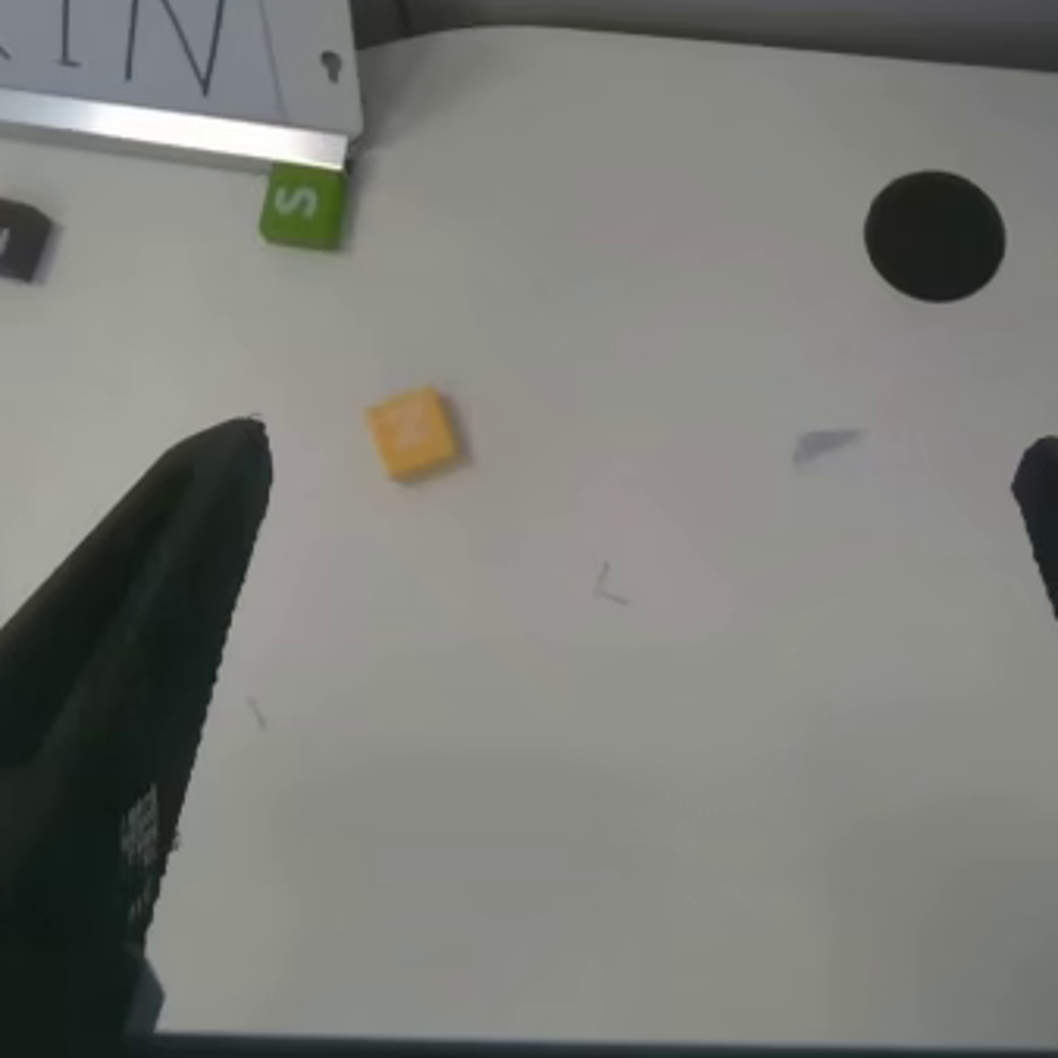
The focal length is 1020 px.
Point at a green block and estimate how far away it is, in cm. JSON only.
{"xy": [302, 223], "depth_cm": 42.1}
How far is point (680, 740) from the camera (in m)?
0.401
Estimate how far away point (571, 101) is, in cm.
44.3
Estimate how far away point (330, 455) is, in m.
0.421
